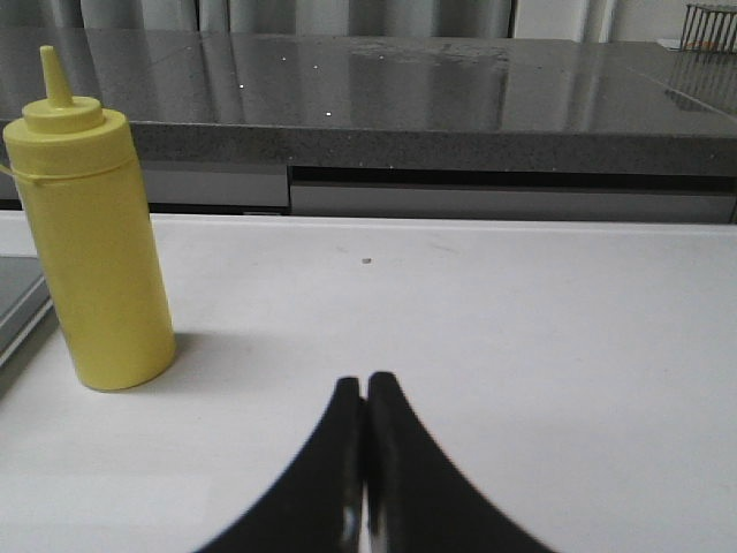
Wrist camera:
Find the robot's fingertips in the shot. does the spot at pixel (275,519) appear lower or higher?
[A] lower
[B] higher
A
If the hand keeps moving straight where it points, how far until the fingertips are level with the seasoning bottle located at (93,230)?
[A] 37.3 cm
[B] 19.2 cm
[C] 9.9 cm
B
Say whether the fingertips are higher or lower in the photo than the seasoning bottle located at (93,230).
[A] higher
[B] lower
B
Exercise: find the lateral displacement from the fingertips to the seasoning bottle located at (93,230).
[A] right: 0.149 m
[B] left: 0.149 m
B
